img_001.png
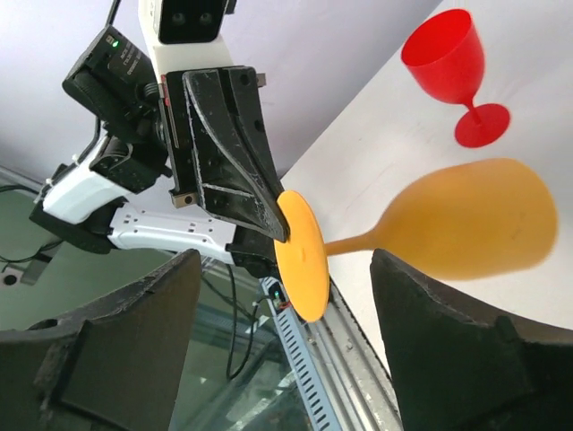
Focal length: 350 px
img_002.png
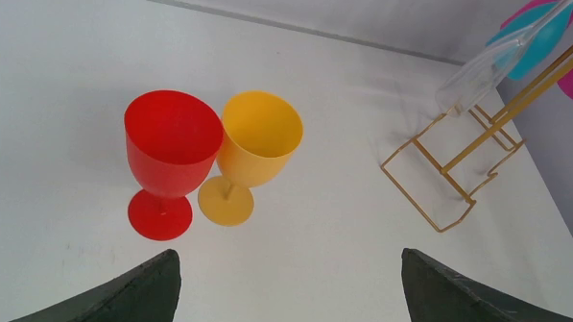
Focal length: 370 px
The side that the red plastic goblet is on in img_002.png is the left.
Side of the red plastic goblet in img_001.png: right.
